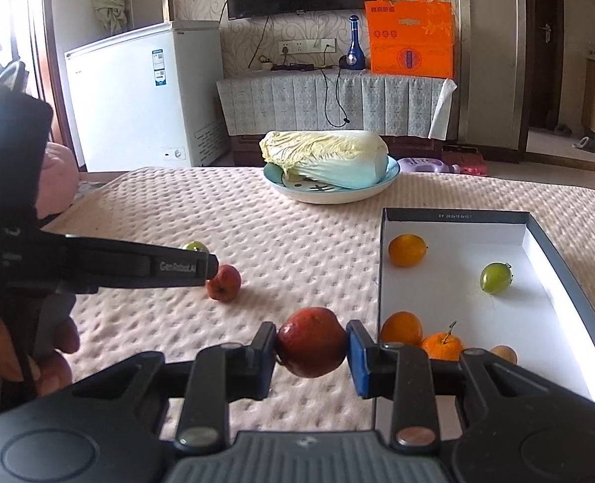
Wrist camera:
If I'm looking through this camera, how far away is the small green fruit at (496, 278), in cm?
That's 29.7 centimeters.

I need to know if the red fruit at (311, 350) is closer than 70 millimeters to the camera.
No.

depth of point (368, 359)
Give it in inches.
About 3.9 inches.

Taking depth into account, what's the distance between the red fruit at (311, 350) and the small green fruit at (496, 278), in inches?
Straight line: 9.6 inches.

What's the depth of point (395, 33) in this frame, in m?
Around 1.483 meters.

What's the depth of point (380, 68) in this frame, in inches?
Around 63.9 inches.

